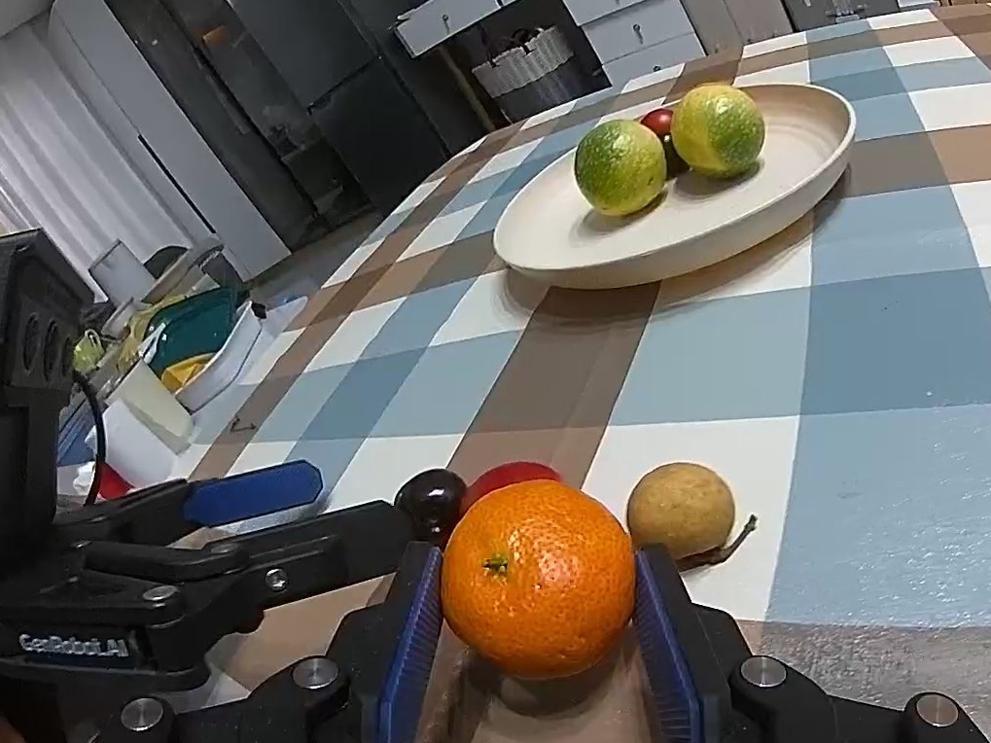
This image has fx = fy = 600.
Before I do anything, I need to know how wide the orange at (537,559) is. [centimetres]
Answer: My estimate is 3.8 cm.
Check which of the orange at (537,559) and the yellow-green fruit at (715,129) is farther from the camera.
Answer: I think the yellow-green fruit.
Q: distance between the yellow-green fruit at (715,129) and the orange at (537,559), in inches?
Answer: Somewhere around 9.1 in.
